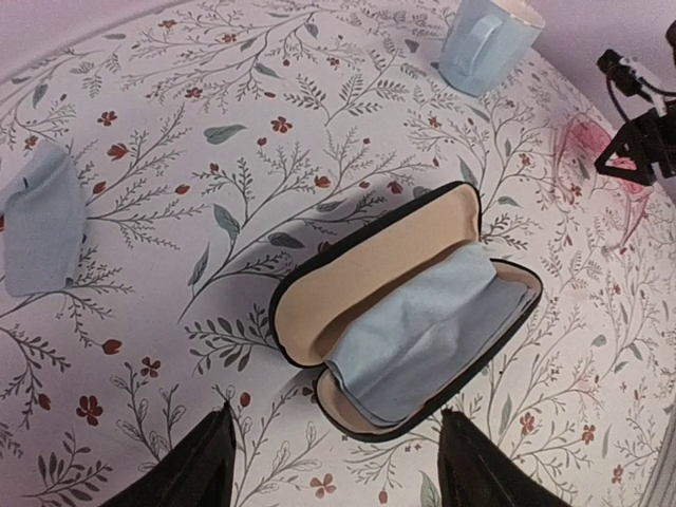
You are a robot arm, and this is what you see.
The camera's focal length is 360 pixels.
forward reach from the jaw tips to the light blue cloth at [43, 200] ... 12.3 cm
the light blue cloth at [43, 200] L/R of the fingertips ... left
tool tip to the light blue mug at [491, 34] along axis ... 25.7 cm
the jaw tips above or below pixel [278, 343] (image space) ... below
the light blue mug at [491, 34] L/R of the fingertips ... right
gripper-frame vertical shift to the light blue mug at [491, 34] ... 14.7 cm up
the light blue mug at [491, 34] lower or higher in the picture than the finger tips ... higher
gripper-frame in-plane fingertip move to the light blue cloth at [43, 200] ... 20.1 cm to the left, then 3.5 cm up
